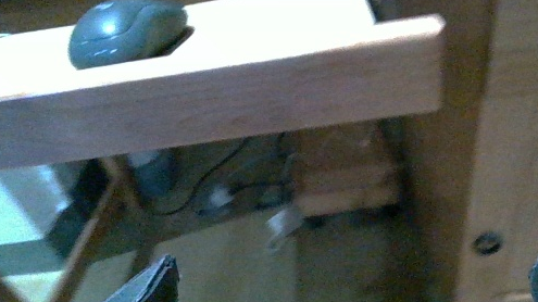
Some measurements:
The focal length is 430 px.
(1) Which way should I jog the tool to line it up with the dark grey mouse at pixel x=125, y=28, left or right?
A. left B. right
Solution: A.
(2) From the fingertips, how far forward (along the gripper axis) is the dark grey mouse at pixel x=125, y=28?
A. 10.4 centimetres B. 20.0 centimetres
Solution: B.
